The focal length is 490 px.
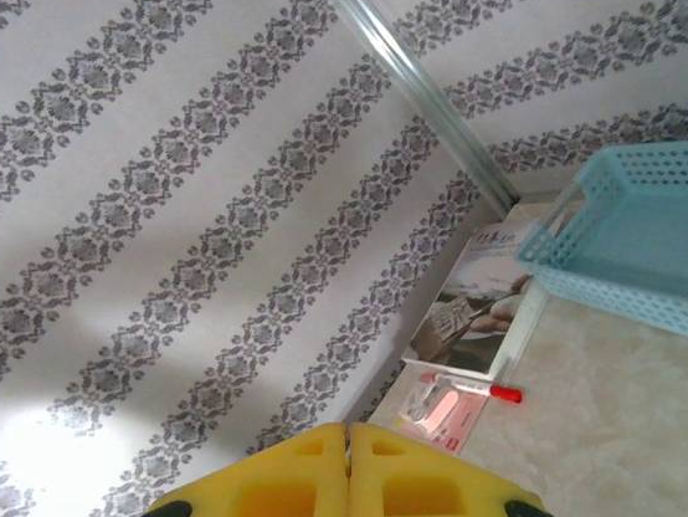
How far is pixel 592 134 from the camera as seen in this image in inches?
27.74

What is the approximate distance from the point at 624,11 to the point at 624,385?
0.410m

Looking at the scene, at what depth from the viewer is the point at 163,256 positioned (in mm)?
678

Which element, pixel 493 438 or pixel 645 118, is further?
pixel 645 118

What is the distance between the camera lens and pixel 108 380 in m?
0.654

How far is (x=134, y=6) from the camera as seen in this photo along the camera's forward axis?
64.2 centimetres

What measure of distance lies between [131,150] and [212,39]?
198 mm

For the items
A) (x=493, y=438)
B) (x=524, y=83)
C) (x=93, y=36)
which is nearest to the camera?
(x=493, y=438)

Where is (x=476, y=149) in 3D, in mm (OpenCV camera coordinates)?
(237, -195, 879)

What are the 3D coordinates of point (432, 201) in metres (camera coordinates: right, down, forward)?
(0.159, -0.101, 0.878)

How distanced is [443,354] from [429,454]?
2.040 feet

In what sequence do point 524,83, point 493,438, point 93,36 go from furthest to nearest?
point 524,83 > point 93,36 > point 493,438

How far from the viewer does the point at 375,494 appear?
0.066 meters

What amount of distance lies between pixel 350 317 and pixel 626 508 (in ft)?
1.555

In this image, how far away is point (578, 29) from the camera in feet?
1.943

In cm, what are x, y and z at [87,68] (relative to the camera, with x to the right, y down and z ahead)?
(-32.8, -24.2, 62.1)

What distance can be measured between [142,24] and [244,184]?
248 mm

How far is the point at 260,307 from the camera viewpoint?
0.746 meters

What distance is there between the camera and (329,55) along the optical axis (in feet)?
2.533

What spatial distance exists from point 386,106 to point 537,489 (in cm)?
60.5

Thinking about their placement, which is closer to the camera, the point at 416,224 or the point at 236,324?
the point at 236,324

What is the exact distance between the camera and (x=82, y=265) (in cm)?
63.3
